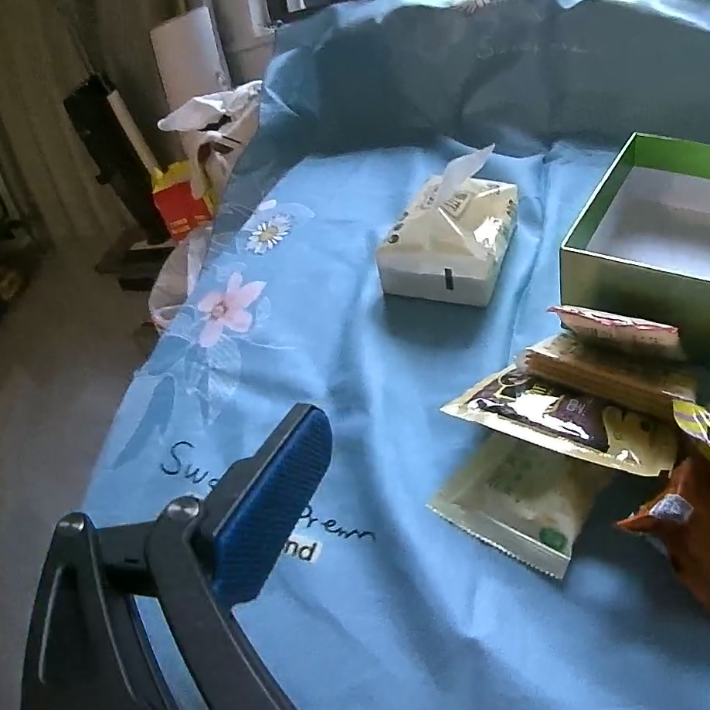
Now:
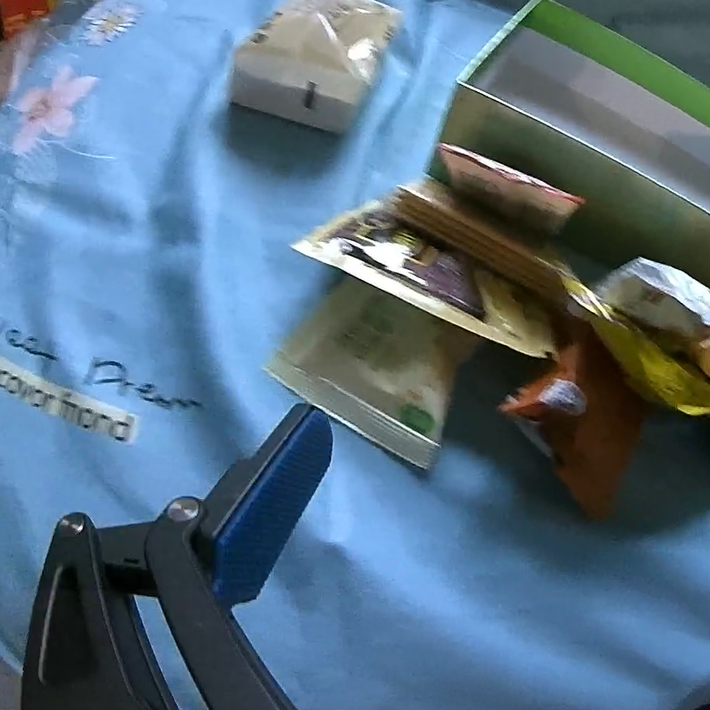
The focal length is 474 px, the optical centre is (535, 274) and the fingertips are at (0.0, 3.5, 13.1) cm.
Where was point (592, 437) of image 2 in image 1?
[705, 542]
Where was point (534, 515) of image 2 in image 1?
[661, 616]
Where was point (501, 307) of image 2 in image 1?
[624, 438]
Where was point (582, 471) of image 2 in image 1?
[700, 574]
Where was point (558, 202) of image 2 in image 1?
[662, 335]
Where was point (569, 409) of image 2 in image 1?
[676, 519]
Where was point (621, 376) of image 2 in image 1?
out of view
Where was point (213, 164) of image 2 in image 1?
[375, 348]
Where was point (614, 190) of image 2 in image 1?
out of view
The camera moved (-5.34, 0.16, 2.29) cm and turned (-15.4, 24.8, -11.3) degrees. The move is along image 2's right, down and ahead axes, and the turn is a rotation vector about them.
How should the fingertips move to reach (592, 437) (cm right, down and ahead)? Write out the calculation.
Match in image 1: (705, 542)
Lens distortion: too large to triangulate
Estimated depth ≈ 18.5 cm
Right of the camera ≈ 2.3 cm
Down from the camera ≈ 6.7 cm
From the fingertips = (right, down, depth) - fingertips = (2.3, 6.7, 18.5) - (0.0, 3.5, 13.1) = (2.3, 3.2, 5.4) cm
If I closed now, would that point be between the fingertips? no
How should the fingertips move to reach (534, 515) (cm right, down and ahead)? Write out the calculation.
Match in image 1: (661, 616)
Lens distortion: too large to triangulate
Estimated depth ≈ 19.3 cm
Right of the camera ≈ -0.1 cm
Down from the camera ≈ 10.8 cm
From the fingertips = (right, down, depth) - fingertips = (-0.1, 10.8, 19.3) - (0.0, 3.5, 13.1) = (-0.1, 7.3, 6.2) cm
If I closed now, would that point be between the fingertips? no
